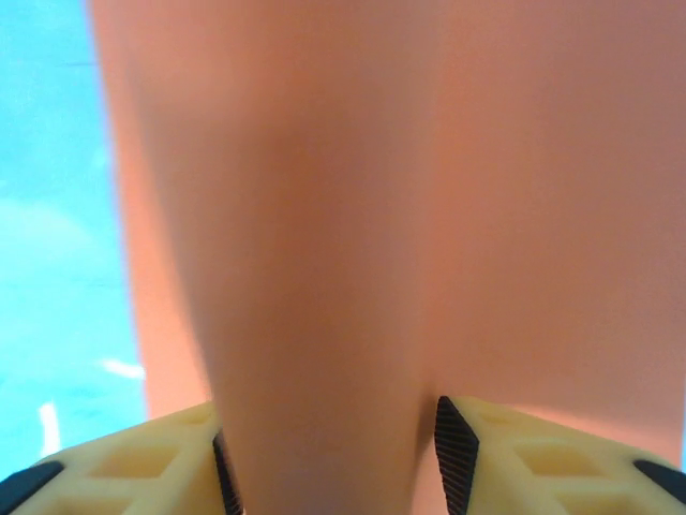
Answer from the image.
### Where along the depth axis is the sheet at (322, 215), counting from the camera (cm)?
9.5 cm

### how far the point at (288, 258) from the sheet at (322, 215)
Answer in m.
0.014 m

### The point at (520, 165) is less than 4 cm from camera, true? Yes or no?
no

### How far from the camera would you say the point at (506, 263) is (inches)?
3.5 in

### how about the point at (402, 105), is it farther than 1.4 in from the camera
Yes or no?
yes

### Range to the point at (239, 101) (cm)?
8.9 cm

